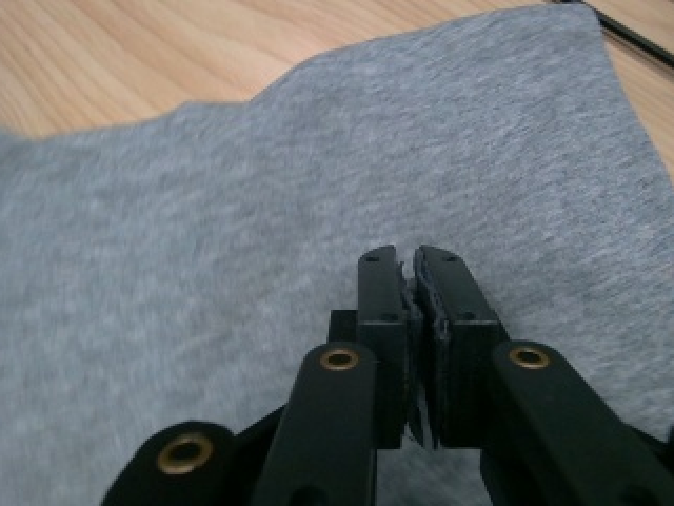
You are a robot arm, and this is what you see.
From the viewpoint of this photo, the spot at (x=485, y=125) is 13.1 cm away.
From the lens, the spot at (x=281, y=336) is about 11.3 cm away.
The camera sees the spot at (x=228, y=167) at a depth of 13.3 cm.
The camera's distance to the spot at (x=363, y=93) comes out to 13.9 cm.
